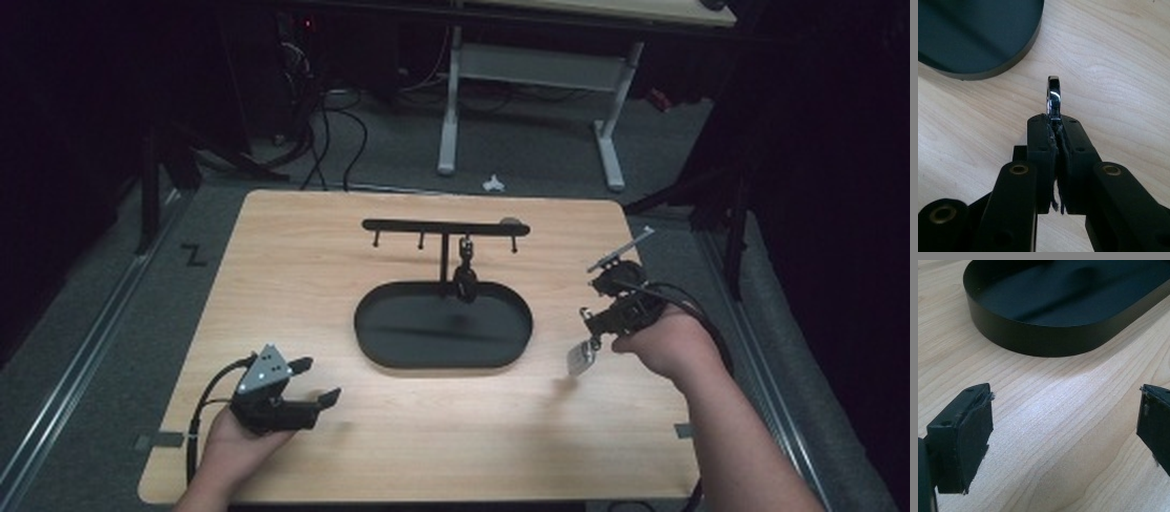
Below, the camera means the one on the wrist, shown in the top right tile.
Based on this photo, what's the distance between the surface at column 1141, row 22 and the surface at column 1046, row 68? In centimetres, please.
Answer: 11.6 cm
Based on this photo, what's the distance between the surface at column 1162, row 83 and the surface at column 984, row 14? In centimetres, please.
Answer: 20.5 cm
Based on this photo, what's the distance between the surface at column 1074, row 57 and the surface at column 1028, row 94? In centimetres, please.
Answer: 6.4 cm
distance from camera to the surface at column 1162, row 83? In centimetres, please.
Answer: 25.4 cm
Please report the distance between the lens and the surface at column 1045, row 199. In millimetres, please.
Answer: 83 mm
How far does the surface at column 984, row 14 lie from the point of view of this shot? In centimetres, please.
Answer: 23.8 cm
